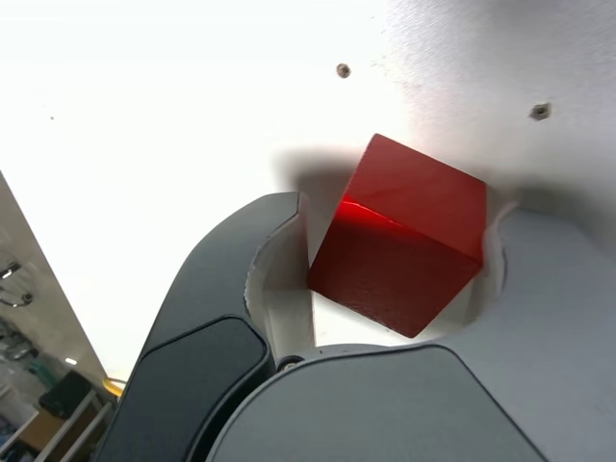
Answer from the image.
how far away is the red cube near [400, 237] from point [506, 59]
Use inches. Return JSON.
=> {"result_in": 2.3}
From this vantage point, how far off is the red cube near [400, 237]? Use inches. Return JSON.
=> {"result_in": 3.9}
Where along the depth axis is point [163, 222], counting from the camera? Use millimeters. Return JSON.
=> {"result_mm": 198}
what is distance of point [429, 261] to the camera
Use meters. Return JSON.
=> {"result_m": 0.100}
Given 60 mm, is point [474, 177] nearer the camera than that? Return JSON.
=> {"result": false}
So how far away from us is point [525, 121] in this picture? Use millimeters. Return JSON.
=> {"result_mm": 111}
